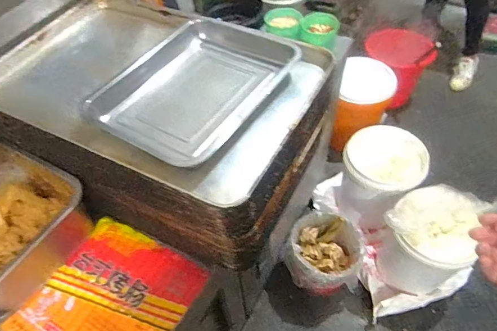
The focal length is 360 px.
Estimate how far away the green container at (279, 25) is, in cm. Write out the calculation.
Opposite edges: (262, 23), (301, 23)
Actual span ≈ 11.1 cm
Span in the image = 301 - 262 = 39 px
Distance from the camera = focal length * actual span / span in the image = 360 * 11.1 / 39 = 102.5 cm
